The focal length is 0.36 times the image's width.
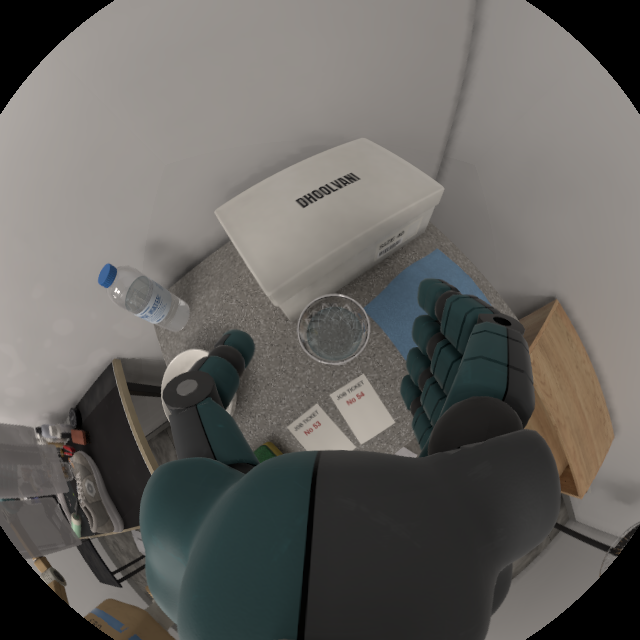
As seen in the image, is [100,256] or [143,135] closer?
[143,135]

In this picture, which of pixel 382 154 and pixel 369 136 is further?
pixel 369 136

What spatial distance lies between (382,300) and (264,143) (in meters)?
0.345

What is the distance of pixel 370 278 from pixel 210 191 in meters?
0.324

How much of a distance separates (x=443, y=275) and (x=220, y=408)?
0.398m

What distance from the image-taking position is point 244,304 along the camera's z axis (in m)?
0.389

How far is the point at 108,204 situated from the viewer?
0.693 feet

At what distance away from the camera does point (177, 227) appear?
34.2 cm

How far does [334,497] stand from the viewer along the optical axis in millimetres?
23

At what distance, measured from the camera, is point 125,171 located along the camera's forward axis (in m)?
0.195

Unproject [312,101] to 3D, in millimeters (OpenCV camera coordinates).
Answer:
(-13, -386, 274)

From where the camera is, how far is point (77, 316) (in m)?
0.286

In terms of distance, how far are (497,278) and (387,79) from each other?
830 mm

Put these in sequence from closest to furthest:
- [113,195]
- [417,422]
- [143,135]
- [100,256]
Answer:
[417,422] → [143,135] → [113,195] → [100,256]

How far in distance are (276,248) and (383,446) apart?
1.031 ft

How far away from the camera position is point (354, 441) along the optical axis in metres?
0.302

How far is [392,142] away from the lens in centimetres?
45.5

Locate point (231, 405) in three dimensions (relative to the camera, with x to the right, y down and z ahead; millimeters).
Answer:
(-121, 117, 282)

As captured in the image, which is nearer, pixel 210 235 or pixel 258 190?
pixel 258 190

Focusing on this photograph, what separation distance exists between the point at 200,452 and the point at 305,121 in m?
0.477

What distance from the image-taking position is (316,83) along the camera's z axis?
0.242 meters

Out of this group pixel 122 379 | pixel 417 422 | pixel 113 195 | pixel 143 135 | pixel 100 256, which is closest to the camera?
pixel 417 422

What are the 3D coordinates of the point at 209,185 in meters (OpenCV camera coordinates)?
(-0.192, -0.234, 0.318)
